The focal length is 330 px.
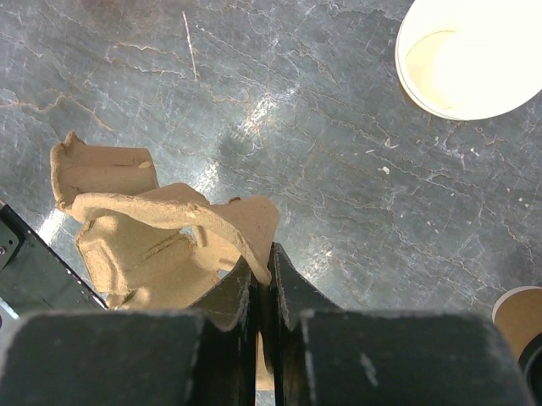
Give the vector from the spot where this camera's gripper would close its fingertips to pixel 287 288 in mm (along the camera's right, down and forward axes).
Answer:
(7, 3, -57)

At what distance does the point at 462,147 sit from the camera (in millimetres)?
294

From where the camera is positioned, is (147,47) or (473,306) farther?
(147,47)

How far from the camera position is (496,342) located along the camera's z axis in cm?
3.3

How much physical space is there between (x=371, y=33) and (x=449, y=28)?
0.07m

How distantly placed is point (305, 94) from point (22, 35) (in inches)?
13.43

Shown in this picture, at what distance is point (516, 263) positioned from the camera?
300 millimetres

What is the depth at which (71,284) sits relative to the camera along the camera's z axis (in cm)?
42.7

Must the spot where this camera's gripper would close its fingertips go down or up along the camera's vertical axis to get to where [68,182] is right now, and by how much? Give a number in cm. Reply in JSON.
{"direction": "up", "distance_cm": 3.1}

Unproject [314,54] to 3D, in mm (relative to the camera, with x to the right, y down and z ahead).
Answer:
(43, -140, 310)

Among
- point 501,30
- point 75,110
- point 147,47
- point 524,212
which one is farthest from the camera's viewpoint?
point 75,110

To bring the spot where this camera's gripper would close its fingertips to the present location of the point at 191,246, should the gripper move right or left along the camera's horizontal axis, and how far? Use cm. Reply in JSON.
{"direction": "left", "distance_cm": 4.0}

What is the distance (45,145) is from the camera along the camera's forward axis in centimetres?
40.1

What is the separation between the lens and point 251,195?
34.9 centimetres

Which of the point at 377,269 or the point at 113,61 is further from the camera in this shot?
the point at 113,61

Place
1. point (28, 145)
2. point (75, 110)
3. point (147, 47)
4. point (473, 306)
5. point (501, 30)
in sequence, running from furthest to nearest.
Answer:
point (28, 145) → point (75, 110) → point (147, 47) → point (473, 306) → point (501, 30)

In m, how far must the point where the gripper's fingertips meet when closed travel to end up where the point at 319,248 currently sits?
0.20

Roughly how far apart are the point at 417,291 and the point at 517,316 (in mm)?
81

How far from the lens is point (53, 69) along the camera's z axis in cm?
38.0

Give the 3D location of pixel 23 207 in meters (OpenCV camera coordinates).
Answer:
(-0.320, 0.005, 0.426)

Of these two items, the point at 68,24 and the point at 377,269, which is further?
the point at 68,24

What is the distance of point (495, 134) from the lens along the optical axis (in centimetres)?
28.6

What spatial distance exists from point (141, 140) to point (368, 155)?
9.61 inches

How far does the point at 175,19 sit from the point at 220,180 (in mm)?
171

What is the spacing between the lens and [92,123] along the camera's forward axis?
1.246ft

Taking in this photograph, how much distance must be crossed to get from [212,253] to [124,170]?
0.236ft

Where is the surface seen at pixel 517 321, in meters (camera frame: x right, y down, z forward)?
(0.199, 0.095, 0.263)
